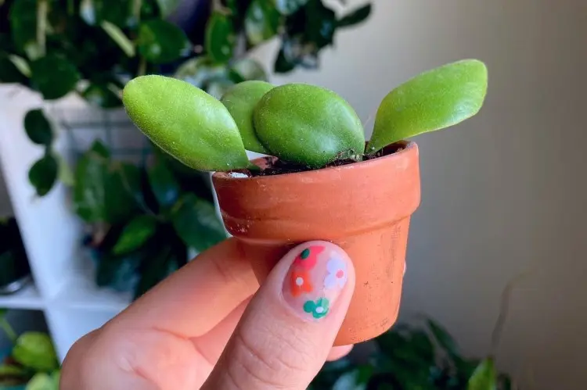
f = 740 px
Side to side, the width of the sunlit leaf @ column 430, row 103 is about 15 mm.
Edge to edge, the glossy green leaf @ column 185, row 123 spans 18 mm.
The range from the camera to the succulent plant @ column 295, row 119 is 198 mm.
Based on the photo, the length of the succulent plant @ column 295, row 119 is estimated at 92 mm.
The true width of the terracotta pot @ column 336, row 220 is 54 mm.
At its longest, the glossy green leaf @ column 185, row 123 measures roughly 38 mm.
